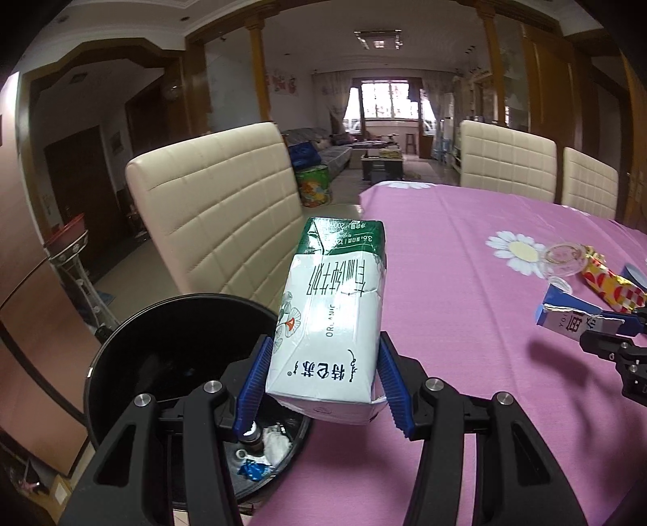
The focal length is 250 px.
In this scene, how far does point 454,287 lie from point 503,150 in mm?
705

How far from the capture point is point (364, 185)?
10.489ft

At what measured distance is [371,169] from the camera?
3055mm

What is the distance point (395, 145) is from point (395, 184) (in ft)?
11.14

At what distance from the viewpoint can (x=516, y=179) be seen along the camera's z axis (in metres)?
0.61

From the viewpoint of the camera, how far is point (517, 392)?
5.35 inches

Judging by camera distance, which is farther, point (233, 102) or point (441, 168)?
point (441, 168)

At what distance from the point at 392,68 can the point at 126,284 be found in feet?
20.00

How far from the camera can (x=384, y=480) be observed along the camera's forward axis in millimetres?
110

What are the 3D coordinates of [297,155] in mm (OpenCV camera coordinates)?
(-287, -1311, 2490)

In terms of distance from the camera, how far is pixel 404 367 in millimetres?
83

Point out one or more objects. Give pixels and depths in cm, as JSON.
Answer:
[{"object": "black trash bin", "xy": [121, 335], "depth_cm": 18.9}]

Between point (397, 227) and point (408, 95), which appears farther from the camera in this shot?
point (408, 95)

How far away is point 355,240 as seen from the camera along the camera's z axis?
130mm

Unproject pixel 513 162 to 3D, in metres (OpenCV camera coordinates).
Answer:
(0.638, -0.380, 0.588)

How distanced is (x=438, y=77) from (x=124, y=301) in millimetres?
6362

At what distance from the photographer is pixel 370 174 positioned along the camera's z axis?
10.145 ft

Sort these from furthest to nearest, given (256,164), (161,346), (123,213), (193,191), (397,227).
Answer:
1. (123,213)
2. (256,164)
3. (397,227)
4. (193,191)
5. (161,346)
